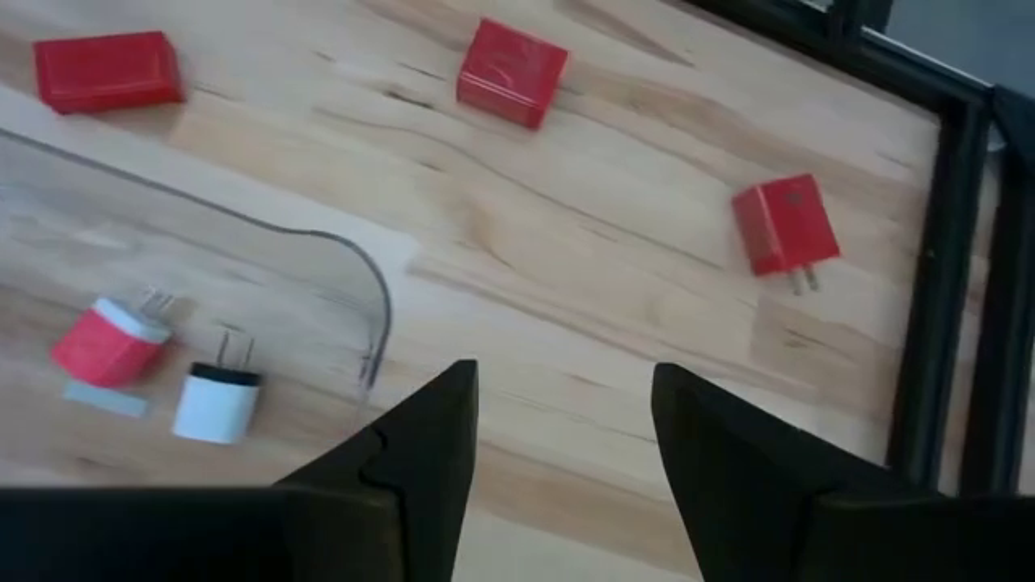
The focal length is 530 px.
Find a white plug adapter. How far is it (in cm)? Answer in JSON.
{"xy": [217, 401], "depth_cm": 24.8}
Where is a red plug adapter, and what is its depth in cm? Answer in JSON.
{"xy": [107, 343], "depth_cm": 24.1}
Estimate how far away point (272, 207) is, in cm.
29.6
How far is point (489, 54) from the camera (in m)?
0.305
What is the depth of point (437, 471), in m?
0.073
